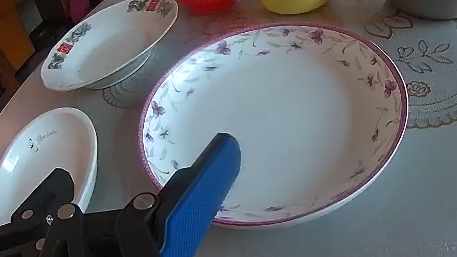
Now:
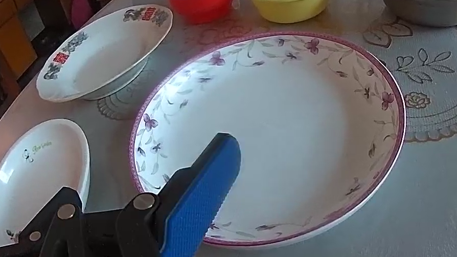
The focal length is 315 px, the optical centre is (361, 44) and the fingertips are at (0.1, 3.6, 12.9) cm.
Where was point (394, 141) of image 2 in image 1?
[397, 127]
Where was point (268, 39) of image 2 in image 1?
[272, 29]
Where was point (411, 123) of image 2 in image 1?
[413, 110]
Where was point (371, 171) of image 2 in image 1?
[375, 155]
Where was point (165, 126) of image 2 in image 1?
[172, 113]
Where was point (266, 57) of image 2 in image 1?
[271, 46]
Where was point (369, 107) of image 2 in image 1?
[372, 94]
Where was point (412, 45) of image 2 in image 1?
[413, 37]
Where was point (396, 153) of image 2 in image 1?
[399, 138]
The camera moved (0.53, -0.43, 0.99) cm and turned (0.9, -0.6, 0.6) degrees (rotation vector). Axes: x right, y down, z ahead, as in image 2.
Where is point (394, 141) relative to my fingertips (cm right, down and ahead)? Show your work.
Same point in image 1: (397, 127)
Lens distortion: too large to triangulate
Depth ≈ 18.6 cm
Right of the camera ≈ 2.1 cm
Down from the camera ≈ 5.9 cm
Offset = (right, down, depth) - fingertips = (2.1, 5.9, 18.6) - (0.1, 3.6, 12.9) = (2.0, 2.3, 5.7) cm
Between the fingers? no
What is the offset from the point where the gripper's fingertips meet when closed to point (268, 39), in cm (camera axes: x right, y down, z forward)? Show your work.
Same point in image 1: (272, 29)
Lens distortion: small
Without the rotation = (272, 29) rotated by (-0.9, 0.6, -0.6) degrees = (275, 35)
Disparity in x = 275 - 268 = 7 px, too small to triangulate
Depth ≈ 28.8 cm
Right of the camera ≈ -8.8 cm
Down from the camera ≈ -0.5 cm
Offset = (right, down, depth) - fingertips = (-8.8, -0.5, 28.8) - (0.1, 3.6, 12.9) = (-8.9, -4.1, 15.9) cm
Between the fingers? no
